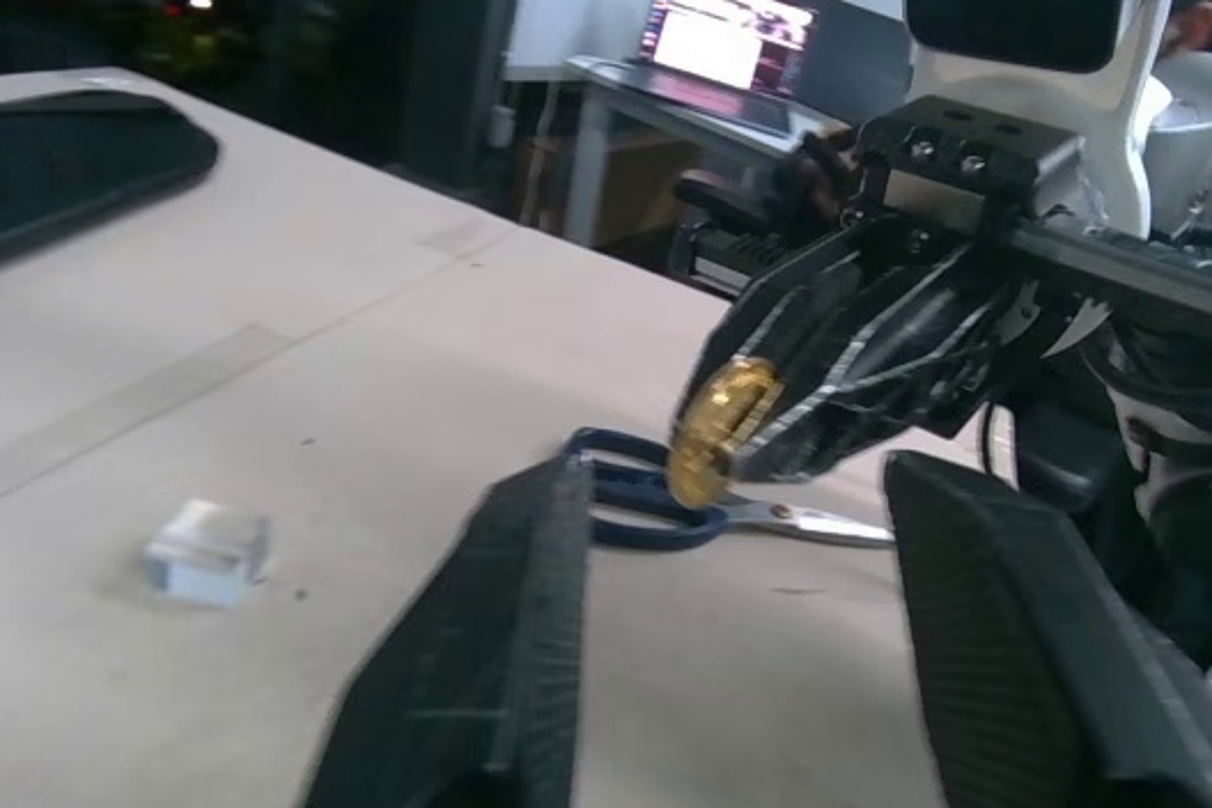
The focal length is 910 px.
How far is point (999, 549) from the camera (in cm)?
7.6
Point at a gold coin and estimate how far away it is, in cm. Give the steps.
Pixel: (728, 412)
Edges: (679, 499), (757, 358)
Size in pixels = √((757 - 679)² + (499 - 358)²) = 161 px
Real size ≈ 2.3 cm
Depth = focal length × real size / size in pixels = 910 × 2.3 / 161 = 13.0 cm
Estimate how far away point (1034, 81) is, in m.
0.177
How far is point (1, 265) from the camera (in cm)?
43.3
